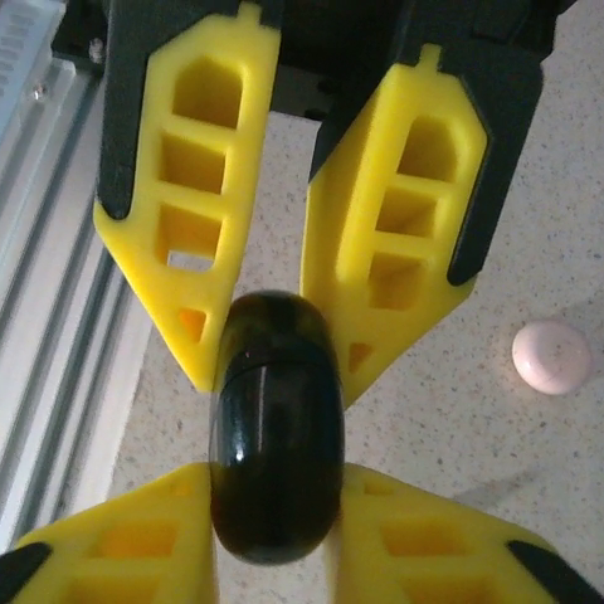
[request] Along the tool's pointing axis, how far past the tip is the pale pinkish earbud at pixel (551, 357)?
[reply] Roughly 0.191 metres ahead of the tips.
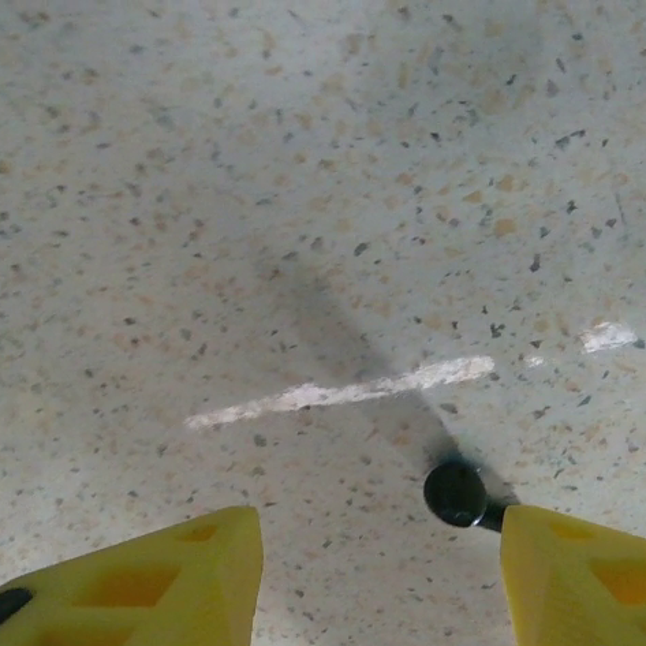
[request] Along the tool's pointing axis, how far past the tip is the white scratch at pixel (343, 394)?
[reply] Roughly 0.042 metres ahead of the tips.
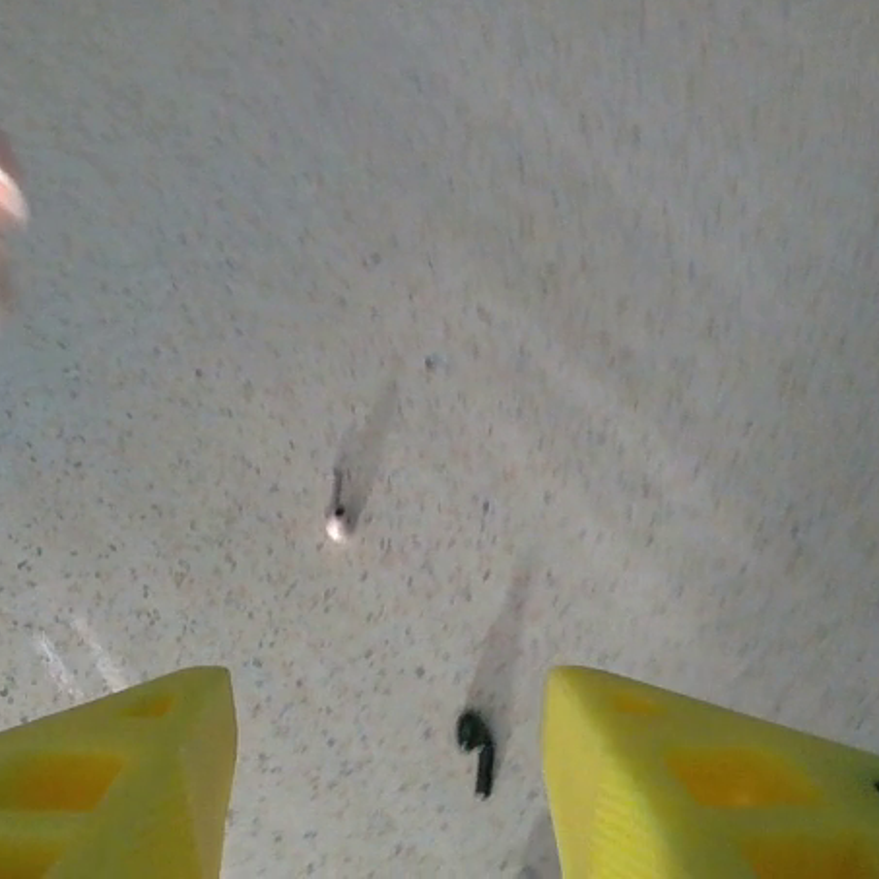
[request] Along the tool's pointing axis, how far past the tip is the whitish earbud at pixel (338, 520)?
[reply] Roughly 0.214 metres ahead of the tips.
